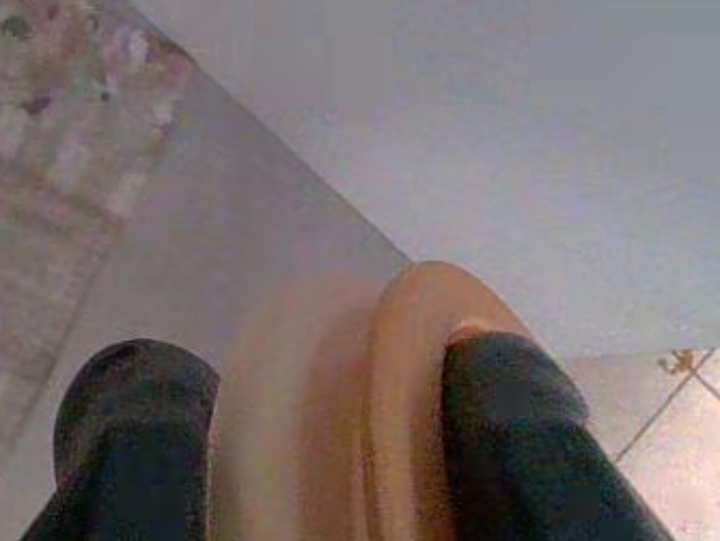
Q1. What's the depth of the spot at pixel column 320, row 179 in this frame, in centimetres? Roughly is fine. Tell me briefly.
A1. Maybe 67 cm.

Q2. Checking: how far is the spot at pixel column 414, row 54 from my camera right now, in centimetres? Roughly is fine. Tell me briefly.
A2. Estimated at 42 cm.

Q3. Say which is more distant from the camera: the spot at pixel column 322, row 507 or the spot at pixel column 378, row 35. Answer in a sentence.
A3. That would be the spot at pixel column 378, row 35.

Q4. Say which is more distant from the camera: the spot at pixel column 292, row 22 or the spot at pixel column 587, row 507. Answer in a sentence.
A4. The spot at pixel column 292, row 22 is farther.

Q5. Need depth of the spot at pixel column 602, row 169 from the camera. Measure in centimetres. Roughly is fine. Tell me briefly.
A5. Looks like 39 cm.

